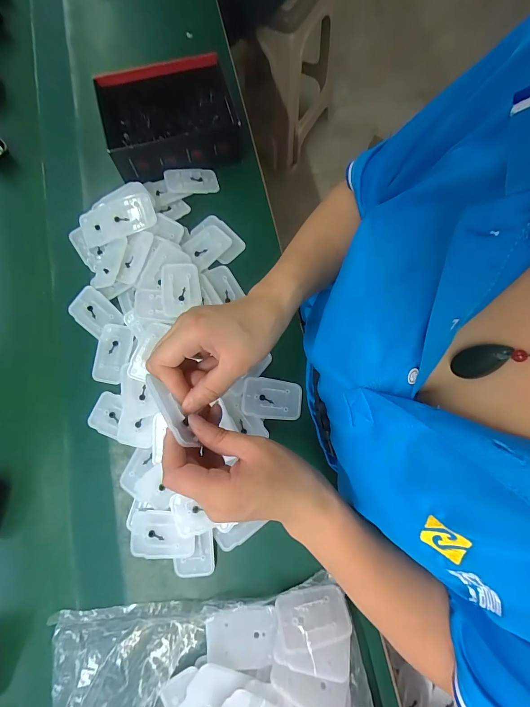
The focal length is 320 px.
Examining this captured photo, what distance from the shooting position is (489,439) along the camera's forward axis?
0.147 metres

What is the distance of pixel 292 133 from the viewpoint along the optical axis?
1.181 metres

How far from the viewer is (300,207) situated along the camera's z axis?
4.395 feet

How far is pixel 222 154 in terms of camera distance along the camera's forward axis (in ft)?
1.437

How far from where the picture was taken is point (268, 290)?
0.270 metres

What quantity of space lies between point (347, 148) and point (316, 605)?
5.014 ft

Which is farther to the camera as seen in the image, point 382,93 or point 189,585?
point 382,93

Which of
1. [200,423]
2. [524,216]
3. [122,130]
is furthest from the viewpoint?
[122,130]

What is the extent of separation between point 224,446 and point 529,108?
24.7cm

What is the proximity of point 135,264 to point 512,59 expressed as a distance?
36.6 cm

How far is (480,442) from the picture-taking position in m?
0.148

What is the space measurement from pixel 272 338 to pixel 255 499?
11.8cm

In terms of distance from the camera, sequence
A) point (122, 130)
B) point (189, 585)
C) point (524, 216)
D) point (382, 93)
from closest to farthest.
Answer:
point (524, 216)
point (189, 585)
point (122, 130)
point (382, 93)

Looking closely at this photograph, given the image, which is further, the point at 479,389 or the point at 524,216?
the point at 479,389

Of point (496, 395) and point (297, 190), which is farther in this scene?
point (297, 190)

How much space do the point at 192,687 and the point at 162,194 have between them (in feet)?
1.741

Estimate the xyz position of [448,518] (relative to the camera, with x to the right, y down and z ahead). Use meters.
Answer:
(0.099, 0.089, 0.174)

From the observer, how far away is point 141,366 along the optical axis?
365mm

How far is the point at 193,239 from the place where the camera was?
0.415 m

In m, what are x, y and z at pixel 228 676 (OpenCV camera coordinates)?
(-0.033, 0.287, 0.286)

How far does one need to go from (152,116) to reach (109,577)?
57.7cm

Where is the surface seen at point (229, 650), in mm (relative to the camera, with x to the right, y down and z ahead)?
(-33, 278, 301)

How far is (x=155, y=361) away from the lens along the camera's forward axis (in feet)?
0.770
